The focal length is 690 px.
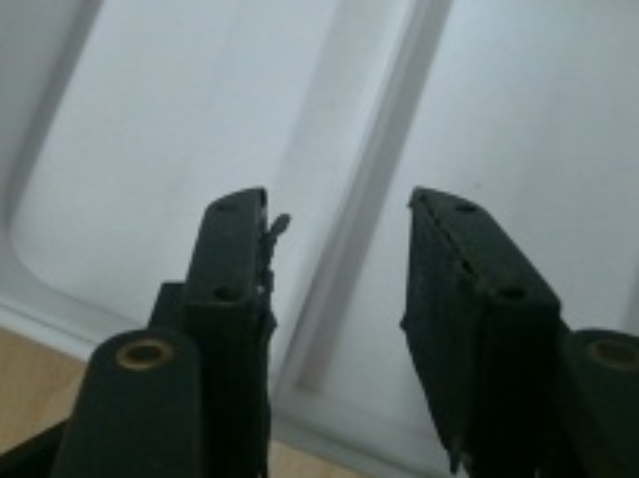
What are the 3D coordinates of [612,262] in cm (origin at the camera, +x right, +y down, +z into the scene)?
(6.6, 0.5, 16.1)

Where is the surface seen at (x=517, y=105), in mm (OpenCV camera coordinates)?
(48, -33, 168)

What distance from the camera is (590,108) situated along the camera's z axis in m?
0.17

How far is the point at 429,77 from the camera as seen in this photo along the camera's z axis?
17.1cm

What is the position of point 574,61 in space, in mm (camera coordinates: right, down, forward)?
(62, -44, 171)

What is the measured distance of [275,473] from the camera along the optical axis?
23.6 centimetres

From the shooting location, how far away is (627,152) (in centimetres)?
16.5

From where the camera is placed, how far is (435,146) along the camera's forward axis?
16.7 cm

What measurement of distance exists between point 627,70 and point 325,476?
15.5 cm

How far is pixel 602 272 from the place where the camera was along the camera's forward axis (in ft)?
0.53

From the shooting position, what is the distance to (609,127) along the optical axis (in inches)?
6.57

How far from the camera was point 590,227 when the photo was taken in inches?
6.40

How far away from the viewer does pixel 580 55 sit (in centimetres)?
17.1

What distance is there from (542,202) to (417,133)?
0.03 metres
